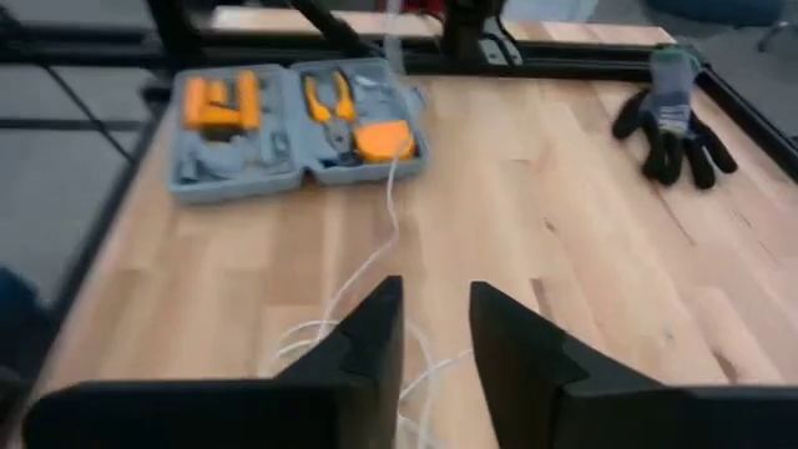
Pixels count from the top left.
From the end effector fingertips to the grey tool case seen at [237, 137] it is 14.2 in.
